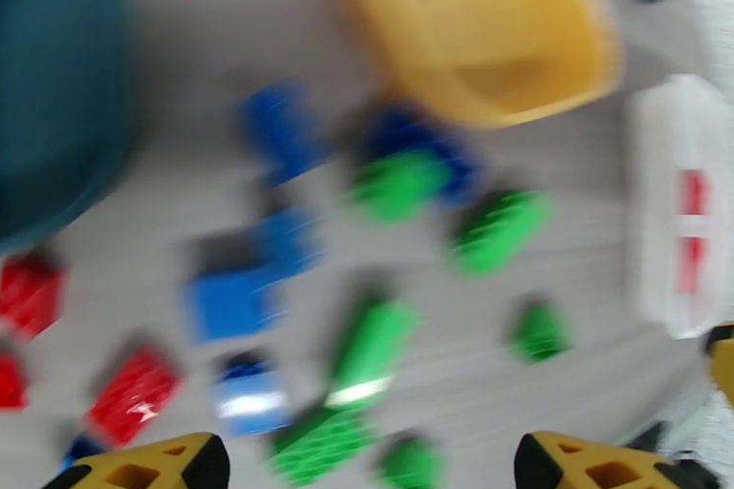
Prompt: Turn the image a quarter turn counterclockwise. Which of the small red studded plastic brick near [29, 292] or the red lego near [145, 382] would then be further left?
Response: The small red studded plastic brick.

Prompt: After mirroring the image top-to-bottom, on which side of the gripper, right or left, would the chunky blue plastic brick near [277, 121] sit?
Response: Left.

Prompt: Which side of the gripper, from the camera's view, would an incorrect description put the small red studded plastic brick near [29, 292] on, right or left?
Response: Right.

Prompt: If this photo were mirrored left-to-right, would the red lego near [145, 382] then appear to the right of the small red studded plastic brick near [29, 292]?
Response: No.

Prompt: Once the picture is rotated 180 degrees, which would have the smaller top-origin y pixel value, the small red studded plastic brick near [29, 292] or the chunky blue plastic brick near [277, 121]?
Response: The small red studded plastic brick.

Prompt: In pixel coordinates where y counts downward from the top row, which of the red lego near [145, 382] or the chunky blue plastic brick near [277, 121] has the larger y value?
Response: The red lego.

